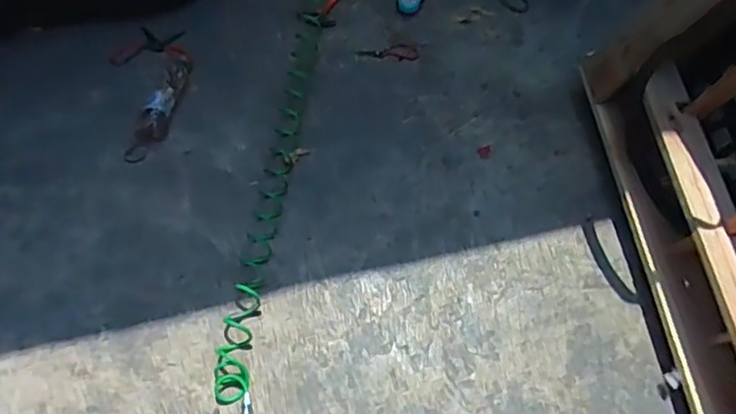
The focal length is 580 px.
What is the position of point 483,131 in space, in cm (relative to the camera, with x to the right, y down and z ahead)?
(27.7, -18.1, 139.3)

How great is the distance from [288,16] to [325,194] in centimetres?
49.2

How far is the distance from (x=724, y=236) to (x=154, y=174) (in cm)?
116.7

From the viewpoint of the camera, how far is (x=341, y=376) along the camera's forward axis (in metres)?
1.14

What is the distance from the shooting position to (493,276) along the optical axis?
4.079ft

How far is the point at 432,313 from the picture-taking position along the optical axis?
120.1 cm

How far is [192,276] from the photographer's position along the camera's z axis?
1.20m

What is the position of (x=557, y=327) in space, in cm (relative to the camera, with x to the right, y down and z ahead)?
(39.1, 24.9, 120.8)

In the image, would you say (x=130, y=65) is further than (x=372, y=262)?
Yes

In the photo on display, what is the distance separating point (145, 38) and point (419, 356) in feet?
3.41

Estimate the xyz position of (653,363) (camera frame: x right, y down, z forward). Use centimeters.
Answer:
(57.5, 31.5, 118.3)

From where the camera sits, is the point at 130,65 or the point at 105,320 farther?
the point at 130,65

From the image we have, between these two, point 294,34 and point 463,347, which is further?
point 294,34

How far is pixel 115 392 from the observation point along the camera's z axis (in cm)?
110.2

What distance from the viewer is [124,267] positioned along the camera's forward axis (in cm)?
123.8

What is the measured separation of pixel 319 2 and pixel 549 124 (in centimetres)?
64.5

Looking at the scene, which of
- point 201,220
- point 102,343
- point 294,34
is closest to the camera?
point 102,343

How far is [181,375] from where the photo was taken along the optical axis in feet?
3.69

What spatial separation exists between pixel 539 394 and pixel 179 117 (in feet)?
3.28

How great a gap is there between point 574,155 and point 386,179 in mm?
441

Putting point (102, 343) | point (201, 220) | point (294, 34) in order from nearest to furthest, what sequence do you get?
point (102, 343) < point (201, 220) < point (294, 34)

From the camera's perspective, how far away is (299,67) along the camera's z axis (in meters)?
1.43

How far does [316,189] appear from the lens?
130.1 centimetres
